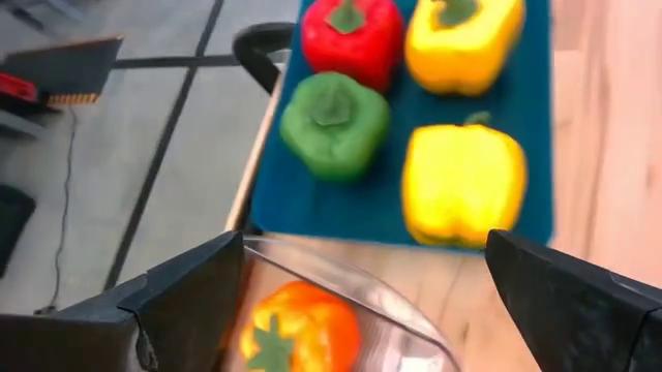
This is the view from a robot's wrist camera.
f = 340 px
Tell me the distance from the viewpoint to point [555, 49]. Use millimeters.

about 256 mm

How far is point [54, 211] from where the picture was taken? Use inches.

about 73.8 in

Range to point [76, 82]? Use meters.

about 2.223 m

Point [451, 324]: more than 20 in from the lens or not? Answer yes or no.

no

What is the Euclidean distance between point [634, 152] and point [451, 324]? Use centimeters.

about 16.5 cm

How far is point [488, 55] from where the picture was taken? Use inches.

about 8.3 in

